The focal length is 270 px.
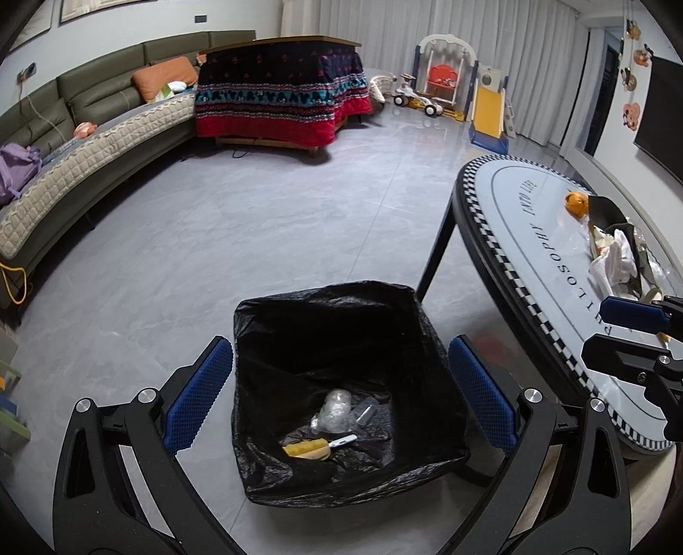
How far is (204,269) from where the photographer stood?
0.806 m

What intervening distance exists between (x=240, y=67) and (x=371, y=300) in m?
1.429

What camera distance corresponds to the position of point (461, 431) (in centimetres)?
34.1

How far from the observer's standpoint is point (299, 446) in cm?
45.1

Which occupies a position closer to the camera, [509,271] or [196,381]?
[196,381]

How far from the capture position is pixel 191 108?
3.817 feet

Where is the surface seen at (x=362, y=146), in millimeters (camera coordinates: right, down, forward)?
(133, -837, 1561)

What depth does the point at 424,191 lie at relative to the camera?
4.061 ft

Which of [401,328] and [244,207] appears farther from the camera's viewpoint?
[244,207]

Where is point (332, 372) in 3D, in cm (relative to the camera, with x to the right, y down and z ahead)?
(-2.0, 21.0, 56.0)

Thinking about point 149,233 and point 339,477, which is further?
point 149,233

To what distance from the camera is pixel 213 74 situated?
3.487ft

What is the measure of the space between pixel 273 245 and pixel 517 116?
3804mm

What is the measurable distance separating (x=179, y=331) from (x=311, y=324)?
1.446 feet

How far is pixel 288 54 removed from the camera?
950 millimetres

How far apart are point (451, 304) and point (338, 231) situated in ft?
1.568

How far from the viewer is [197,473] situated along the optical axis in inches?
16.18

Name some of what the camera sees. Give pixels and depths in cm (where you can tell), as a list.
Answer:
- white handle [343, 441]: 47.9 cm
- black plastic bag [328, 385]: 55.4 cm
- crumpled clear plastic bag [336, 410]
- grey tiled floor [254, 221]: 98.5 cm
- orange fruit [575, 204]
